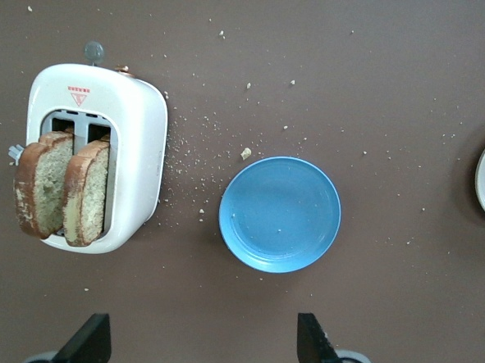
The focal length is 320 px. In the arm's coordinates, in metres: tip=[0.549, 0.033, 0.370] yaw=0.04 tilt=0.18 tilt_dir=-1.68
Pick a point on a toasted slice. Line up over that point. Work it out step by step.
Toasted slice: pixel (40, 171)
Spot straight below the gripper: (224, 178)
Offset right in the picture ≈ -0.174 m
Offset up in the picture ≈ 0.052 m
Picture right, in the arm's axes = (cos(yaw), sin(yaw)) = (cos(0.04), sin(0.04)) = (0.999, 0.040)
Picture up, in the arm's axes = (-sin(yaw), cos(yaw)) = (-0.040, 0.999)
Move = offset right · picture right + offset up · picture up = -0.174 · (0.999, 0.040) + 0.052 · (-0.040, 0.999) = (-0.176, 0.045) m
Target = tip + move = (0.549, 0.033) + (-0.176, 0.045) = (0.373, 0.078) m
Length of the move = √((-0.176)² + 0.045²) = 0.182 m
Lined up before the move (within 0.02 m)? 0.182 ≥ 0.02, so no
